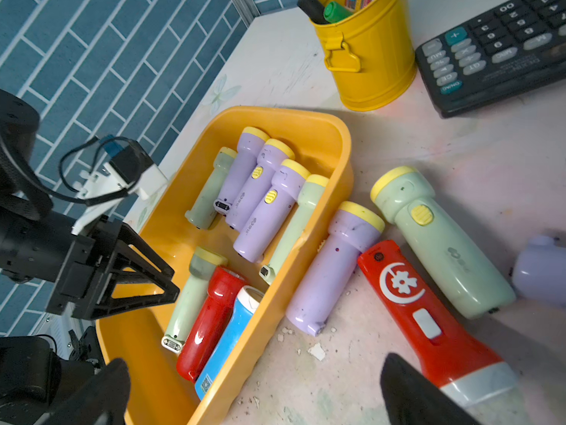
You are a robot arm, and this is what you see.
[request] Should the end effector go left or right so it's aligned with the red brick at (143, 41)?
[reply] There isn't a red brick in this view.
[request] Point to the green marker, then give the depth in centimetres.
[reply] (333, 12), 24.3 cm
